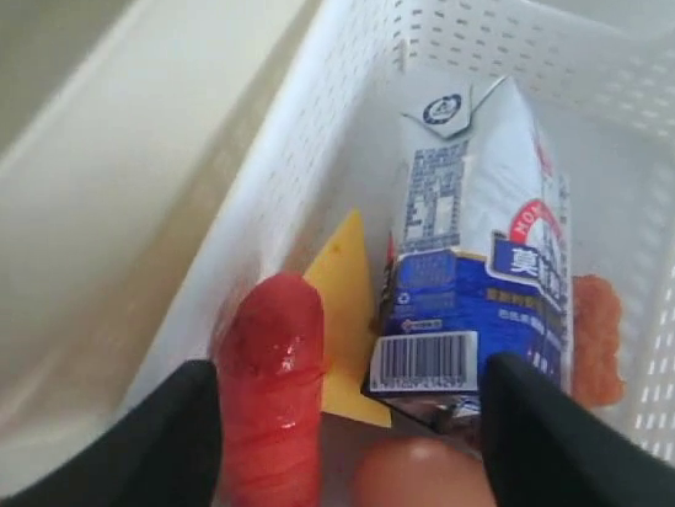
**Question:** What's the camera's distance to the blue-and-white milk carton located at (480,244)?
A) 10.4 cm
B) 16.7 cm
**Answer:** B

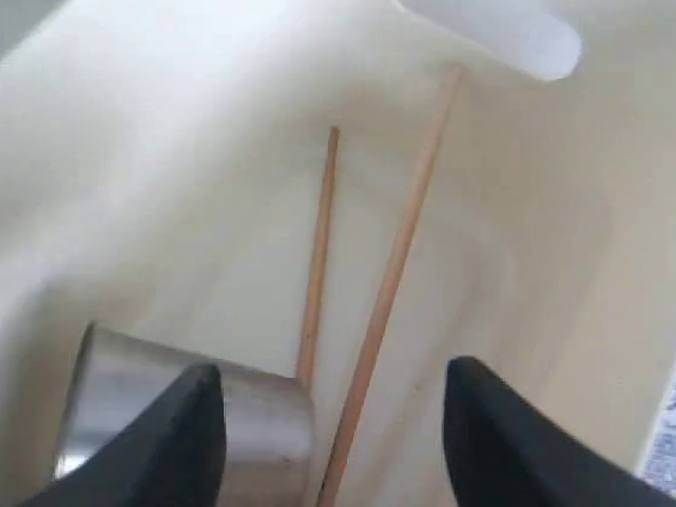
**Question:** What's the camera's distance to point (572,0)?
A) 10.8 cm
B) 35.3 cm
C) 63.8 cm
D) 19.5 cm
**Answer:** D

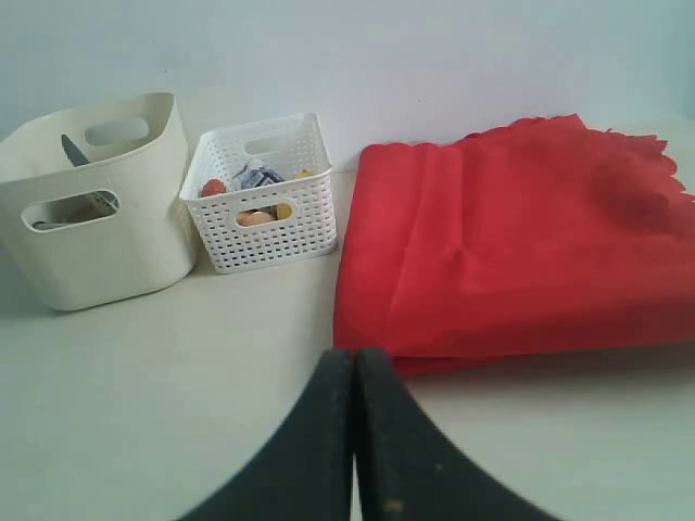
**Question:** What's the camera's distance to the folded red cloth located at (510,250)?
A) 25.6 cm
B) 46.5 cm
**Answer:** B

